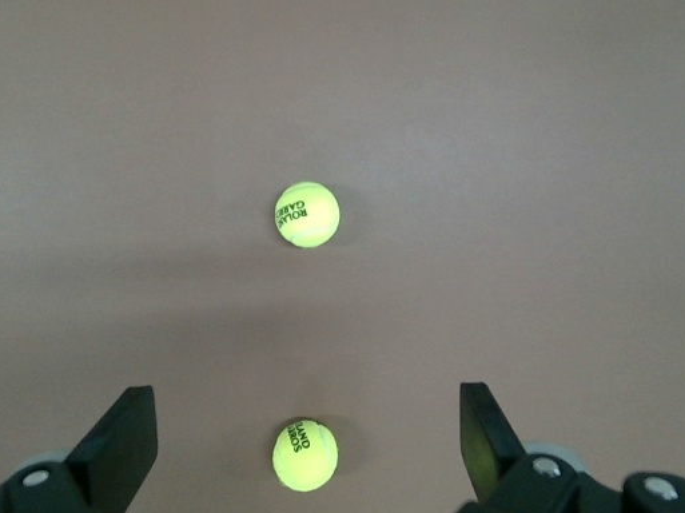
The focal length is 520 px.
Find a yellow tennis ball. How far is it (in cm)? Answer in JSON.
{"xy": [305, 450], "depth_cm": 51.0}
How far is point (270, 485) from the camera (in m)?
0.570
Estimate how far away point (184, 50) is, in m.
0.572
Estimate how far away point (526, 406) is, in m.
0.575
